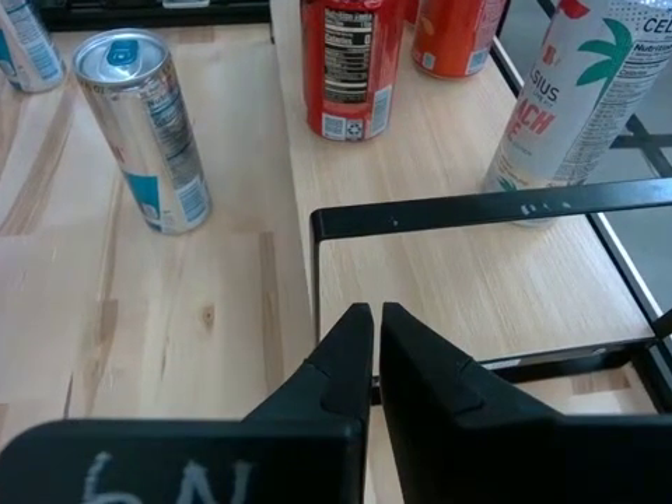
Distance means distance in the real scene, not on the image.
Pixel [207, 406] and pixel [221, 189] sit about 6.9 inches from each other.
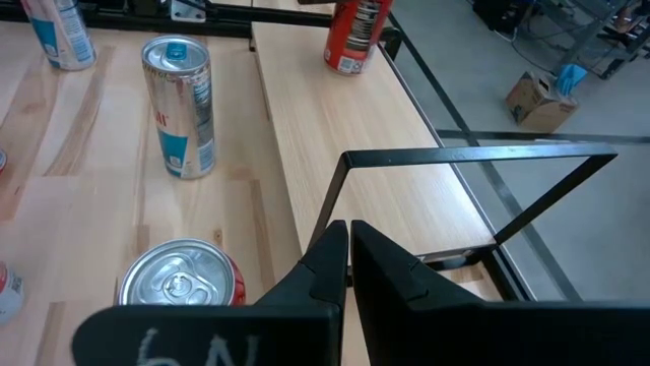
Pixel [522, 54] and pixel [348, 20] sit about 122.3 inches from each other.
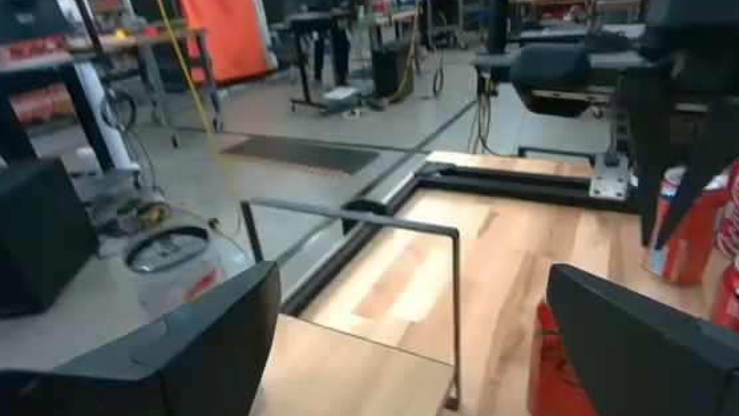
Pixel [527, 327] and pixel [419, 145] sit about 122.9 inches from each other.
